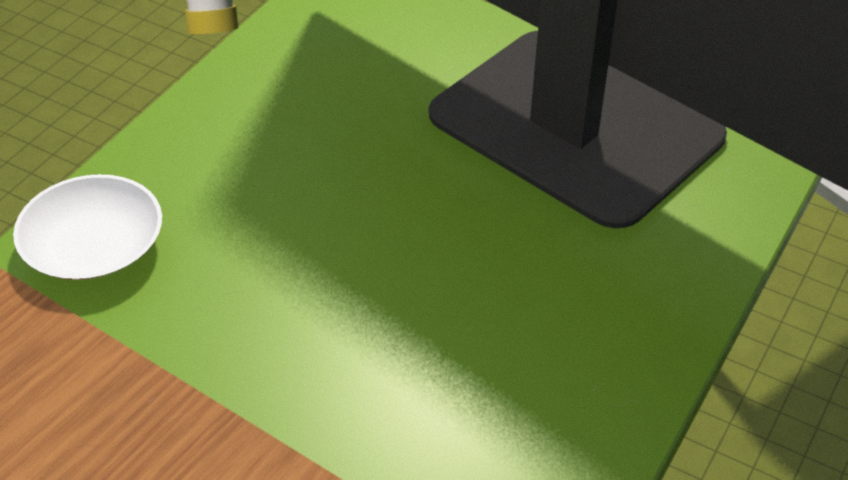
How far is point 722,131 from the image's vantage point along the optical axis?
3.619 feet

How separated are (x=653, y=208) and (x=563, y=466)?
10.41 inches

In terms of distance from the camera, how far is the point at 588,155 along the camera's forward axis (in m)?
1.080

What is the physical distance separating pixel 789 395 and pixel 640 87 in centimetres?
88.0

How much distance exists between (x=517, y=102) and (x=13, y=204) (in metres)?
1.260

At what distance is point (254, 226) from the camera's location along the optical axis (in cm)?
103.3

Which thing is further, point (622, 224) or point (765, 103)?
point (622, 224)

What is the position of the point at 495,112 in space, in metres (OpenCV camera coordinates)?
(0.062, -0.111, 1.118)

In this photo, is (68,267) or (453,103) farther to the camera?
(453,103)

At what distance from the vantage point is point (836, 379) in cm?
189.2

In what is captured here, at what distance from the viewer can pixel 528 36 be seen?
46.98 inches

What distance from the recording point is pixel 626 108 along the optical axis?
3.685 feet

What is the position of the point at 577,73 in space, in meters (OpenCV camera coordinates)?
(0.124, -0.134, 1.038)

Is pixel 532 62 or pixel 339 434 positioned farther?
pixel 532 62

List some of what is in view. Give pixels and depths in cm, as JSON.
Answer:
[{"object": "bowl", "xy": [87, 227], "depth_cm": 102.5}]

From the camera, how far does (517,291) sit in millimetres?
987

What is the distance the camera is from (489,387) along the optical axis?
923 millimetres

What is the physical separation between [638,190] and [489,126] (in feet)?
0.466
